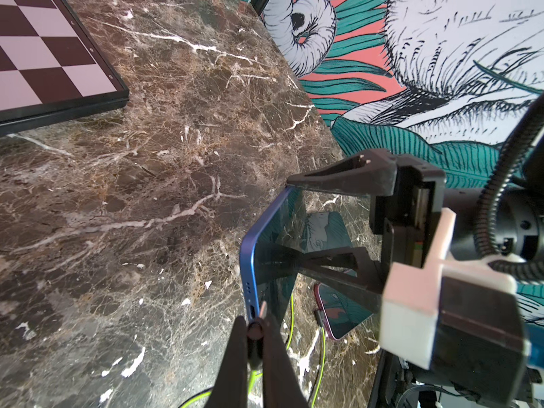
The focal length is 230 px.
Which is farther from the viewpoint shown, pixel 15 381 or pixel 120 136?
pixel 120 136

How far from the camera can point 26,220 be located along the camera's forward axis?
165 millimetres

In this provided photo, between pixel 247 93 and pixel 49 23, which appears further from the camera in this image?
pixel 247 93

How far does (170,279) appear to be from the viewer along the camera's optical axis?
0.22 meters

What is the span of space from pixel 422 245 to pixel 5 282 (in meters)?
0.29

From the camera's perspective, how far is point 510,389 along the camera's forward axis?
9.4cm

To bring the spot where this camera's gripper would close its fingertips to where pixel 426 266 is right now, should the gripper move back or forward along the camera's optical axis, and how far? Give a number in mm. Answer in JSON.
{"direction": "forward", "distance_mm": 23}

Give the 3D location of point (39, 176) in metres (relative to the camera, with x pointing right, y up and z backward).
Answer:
(-0.198, 0.022, -0.179)

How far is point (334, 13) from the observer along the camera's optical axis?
552mm

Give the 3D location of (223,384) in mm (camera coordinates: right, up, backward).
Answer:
(-14, -46, -63)

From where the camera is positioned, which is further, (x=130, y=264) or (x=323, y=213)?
(x=323, y=213)

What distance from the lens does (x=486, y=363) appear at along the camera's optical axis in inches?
3.72

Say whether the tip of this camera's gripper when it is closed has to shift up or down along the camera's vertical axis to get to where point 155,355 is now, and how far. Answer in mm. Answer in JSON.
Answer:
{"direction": "down", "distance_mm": 72}

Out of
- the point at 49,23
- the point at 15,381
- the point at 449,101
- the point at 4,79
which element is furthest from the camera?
the point at 449,101

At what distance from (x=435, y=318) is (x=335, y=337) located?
0.843ft

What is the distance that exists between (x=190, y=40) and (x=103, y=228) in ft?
1.07

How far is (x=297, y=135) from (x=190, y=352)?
0.39m

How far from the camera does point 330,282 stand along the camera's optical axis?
0.20 meters

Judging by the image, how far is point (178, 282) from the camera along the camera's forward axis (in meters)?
0.22

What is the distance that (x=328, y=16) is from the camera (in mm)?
560

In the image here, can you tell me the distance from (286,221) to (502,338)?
0.11m

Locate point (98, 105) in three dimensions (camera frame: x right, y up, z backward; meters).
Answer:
(-0.175, 0.093, -0.214)

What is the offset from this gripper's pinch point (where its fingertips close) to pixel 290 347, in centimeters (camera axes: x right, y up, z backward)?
(2.7, -11.2, -18.3)

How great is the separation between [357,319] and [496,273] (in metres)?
0.29

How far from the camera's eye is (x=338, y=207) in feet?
1.53

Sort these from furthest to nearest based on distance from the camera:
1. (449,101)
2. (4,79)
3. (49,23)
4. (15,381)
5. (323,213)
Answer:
(449,101) → (323,213) → (49,23) → (4,79) → (15,381)

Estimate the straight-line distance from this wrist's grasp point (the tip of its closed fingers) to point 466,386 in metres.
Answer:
0.09
